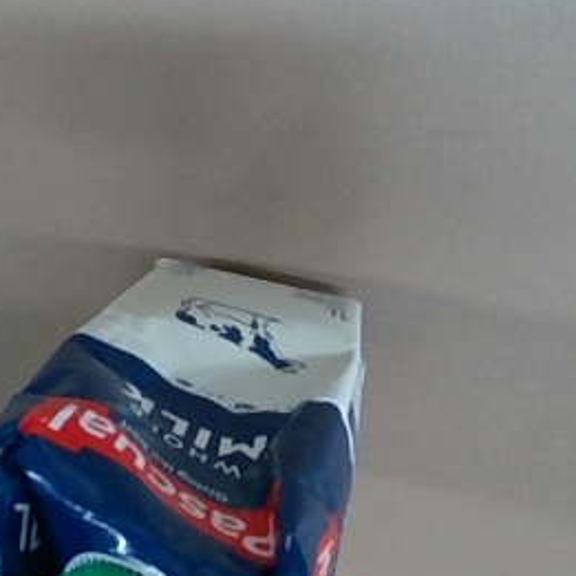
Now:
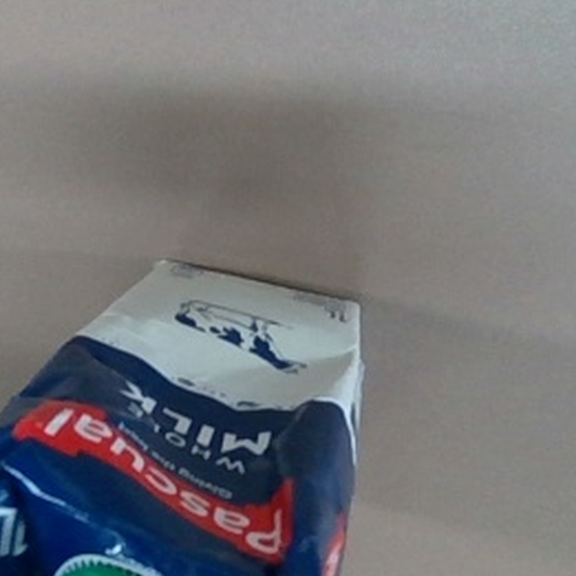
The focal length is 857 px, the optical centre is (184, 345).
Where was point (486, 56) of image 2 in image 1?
[498, 50]
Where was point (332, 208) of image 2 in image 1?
[344, 190]
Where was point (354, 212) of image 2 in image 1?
[365, 195]
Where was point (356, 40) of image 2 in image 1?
[375, 30]
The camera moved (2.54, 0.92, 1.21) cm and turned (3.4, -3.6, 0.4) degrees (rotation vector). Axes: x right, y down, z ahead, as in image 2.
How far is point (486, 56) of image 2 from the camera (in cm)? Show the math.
Same point in image 1: (498, 50)
Lens distortion: small
With the camera's turn undone = (498, 50) rotated by (-3.4, 3.6, -0.4) degrees = (552, 97)
Parallax in x = 552 - 486 = 66 px
Pixels from centre = 552 - 184 = 368 px
Depth = (focal length * move right - pixels from centre * move ahead) / parallax = (857 * 2.54 - 368 * 1.21) / 66 = (2176.78 - 445.28) / 66 = 1731.5 / 66 = 26.2 cm
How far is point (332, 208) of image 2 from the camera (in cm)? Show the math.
Same point in image 1: (344, 190)
Lens distortion: small
With the camera's turn undone = (344, 190) rotated by (-3.4, 3.6, -0.4) degrees = (398, 239)
Parallax in x = 398 - 332 = 66 px
Pixels from centre = 398 - 184 = 214 px
Depth = (focal length * move right - pixels from centre * move ahead) / parallax = (857 * 2.54 - 214 * 1.21) / 66 = (2176.78 - 258.94) / 66 = 1917.84 / 66 = 29.1 cm
